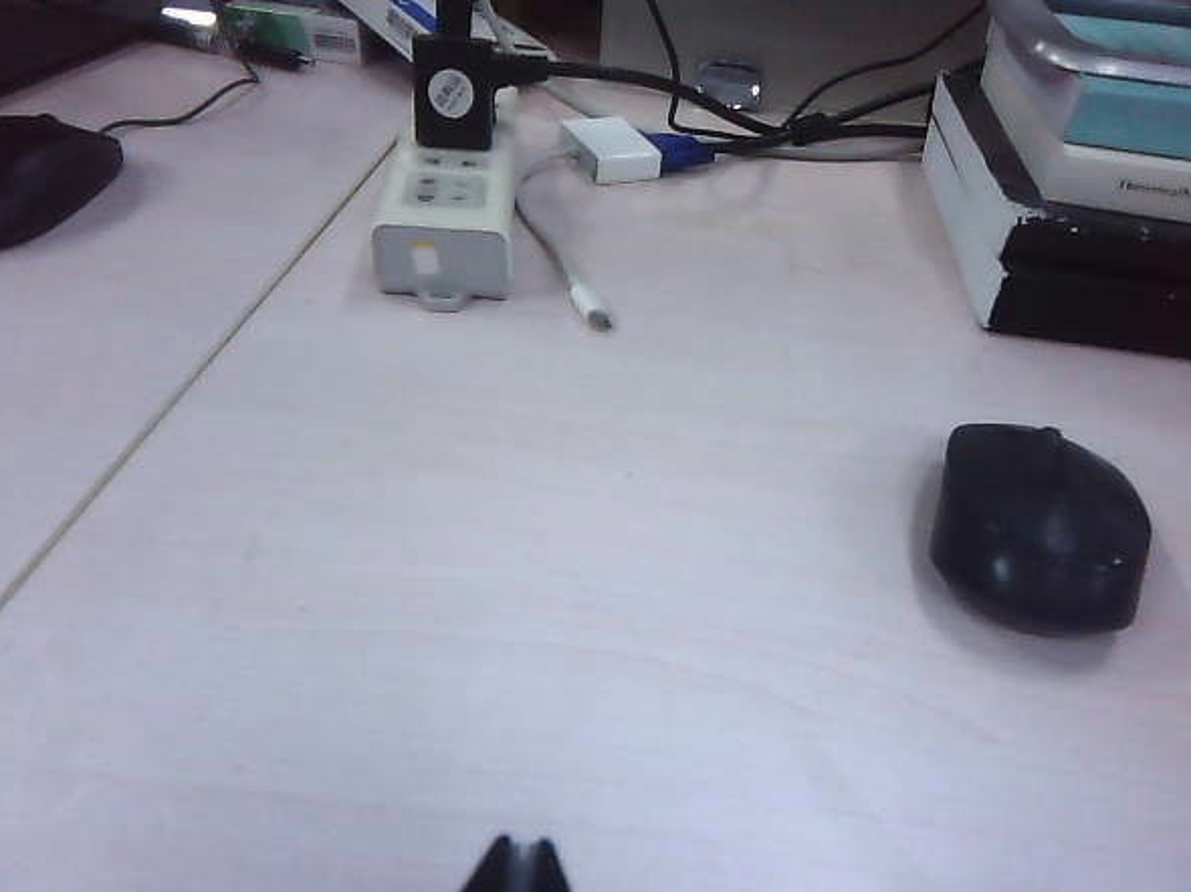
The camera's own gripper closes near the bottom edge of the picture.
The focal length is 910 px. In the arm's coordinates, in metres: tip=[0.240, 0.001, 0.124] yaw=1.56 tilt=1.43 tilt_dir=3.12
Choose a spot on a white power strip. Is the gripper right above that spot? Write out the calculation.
White power strip: pixel (439, 227)
Spot straight below the gripper: below the image
Offset right in the image ≈ -0.062 m
Offset up in the image ≈ 0.311 m
Image right, in the arm's axes = (cos(yaw), sin(yaw)) = (cos(1.56), sin(1.56)) = (0.011, 1.000)
Image up, in the arm's axes = (-sin(yaw), cos(yaw)) = (-1.000, 0.011)
Move = offset right × image right + offset up × image up = -0.062 × (0.011, 1.000) + 0.311 × (-1.000, 0.011) = (-0.312, -0.059) m
Goal = tip + move = (0.240, 0.001) + (-0.312, -0.059) = (-0.072, -0.058) m
Length of the move = √((-0.312)² + (-0.059)²) = 0.318 m
Lined up (within 0.02 m)? 0.318 ≥ 0.02, so no
